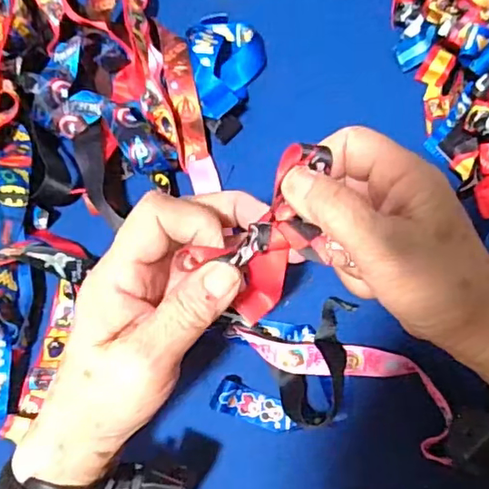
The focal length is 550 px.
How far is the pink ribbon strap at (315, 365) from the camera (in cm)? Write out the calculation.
Edges: (229, 332), (448, 458)
Real span ≈ 16.4 cm
Span in the image = sqrt((448 - 229)^2 + (458 - 332)^2) = 253 px
Distance from the camera = focal length * real span / span in the image = 550 * 16.4 / 253 = 35.7 cm
